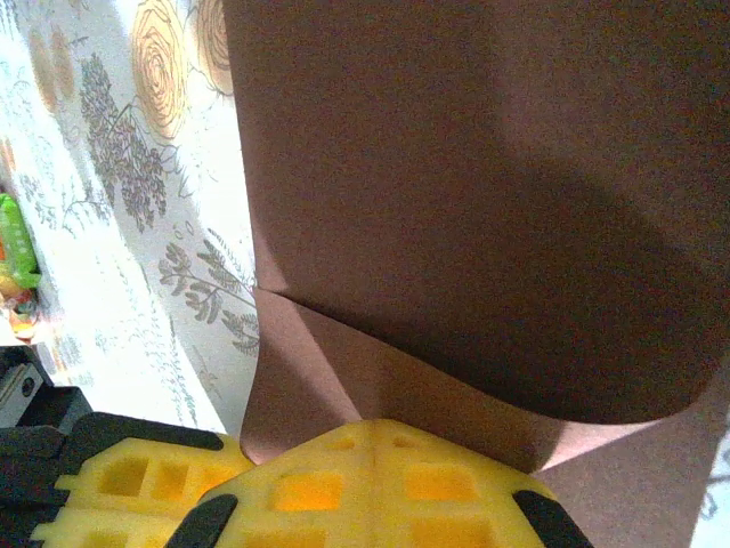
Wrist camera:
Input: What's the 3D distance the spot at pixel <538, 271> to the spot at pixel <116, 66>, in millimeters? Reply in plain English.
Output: My estimate is 161 mm.
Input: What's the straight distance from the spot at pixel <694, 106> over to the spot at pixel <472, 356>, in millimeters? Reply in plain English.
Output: Best guess: 45 mm.
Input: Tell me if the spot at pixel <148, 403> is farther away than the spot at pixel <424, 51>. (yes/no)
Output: Yes
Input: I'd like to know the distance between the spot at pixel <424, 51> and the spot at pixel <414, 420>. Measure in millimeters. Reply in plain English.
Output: The distance is about 64 mm.
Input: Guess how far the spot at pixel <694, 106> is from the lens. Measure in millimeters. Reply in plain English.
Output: 45 mm.
